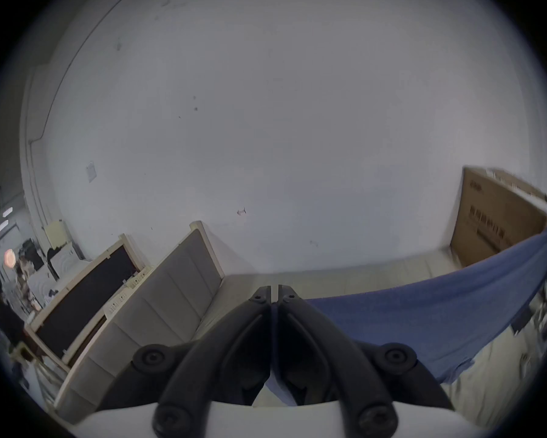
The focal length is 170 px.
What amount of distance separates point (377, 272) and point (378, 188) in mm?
426

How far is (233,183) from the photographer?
779 mm

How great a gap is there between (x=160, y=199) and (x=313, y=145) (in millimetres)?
888

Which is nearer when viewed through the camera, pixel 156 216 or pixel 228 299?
pixel 228 299

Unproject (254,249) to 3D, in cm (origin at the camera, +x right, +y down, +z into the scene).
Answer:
(-10.6, 16.5, 92.7)

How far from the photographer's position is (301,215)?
0.804m

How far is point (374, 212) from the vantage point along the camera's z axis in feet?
2.412

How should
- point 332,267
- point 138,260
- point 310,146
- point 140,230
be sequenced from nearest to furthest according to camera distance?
point 310,146, point 332,267, point 140,230, point 138,260

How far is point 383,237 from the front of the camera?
778 millimetres

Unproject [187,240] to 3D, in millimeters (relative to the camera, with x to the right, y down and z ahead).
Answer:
(-425, 109, 784)

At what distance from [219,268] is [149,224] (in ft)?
1.893

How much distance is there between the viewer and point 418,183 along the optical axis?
63.1 centimetres

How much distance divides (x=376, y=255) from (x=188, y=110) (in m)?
1.209

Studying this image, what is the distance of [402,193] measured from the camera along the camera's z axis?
670 millimetres

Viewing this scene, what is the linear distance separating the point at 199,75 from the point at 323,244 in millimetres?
1023

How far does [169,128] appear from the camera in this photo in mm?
687

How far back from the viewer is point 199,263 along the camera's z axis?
815 mm

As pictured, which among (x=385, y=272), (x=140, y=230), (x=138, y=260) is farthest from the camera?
(x=138, y=260)

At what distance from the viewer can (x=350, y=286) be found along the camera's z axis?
746mm

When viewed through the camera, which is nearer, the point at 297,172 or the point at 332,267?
the point at 297,172

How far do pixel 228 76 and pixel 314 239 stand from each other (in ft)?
2.832

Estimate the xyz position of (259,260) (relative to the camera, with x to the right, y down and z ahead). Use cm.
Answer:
(-8.1, 23.7, 95.8)

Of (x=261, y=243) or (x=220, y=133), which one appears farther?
(x=261, y=243)
